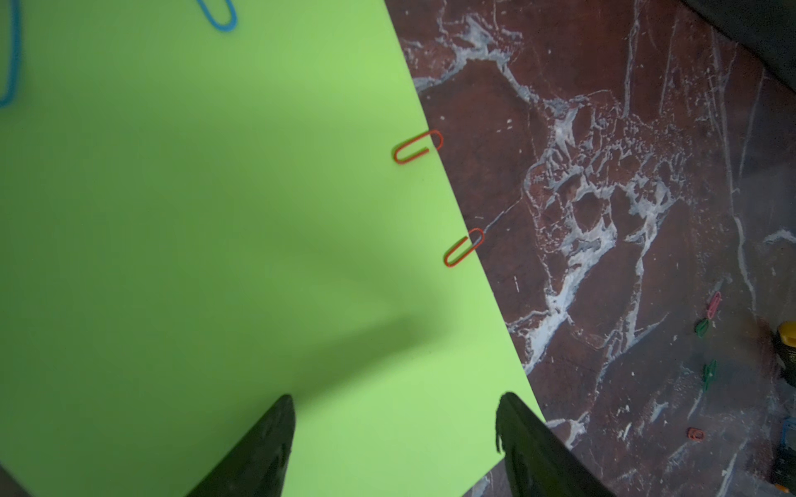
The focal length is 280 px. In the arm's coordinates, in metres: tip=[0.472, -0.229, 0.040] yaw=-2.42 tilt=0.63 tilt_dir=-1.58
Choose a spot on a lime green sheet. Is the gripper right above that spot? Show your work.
Lime green sheet: pixel (215, 215)
Where the gripper would land: (380, 384)
Gap right in the picture ~ -0.053 m
Gap up in the picture ~ 0.060 m
Picture right, in the arm's axes = (cos(yaw), sin(yaw)) = (cos(-2.42), sin(-2.42)) = (-0.751, -0.661)
Picture up, in the arm's axes = (-sin(yaw), cos(yaw)) = (0.661, -0.751)
Move = gap right * picture right + gap up * picture up = -0.053 * (-0.751, -0.661) + 0.060 * (0.661, -0.751) = (0.079, -0.010) m
New position = tip + move = (0.472, -0.229) + (0.079, -0.010) = (0.551, -0.239) m
Length of the move = sqrt(0.079**2 + (-0.010)**2) = 0.080 m
Lined up (within 0.02 m)? 0.080 >= 0.02, so no
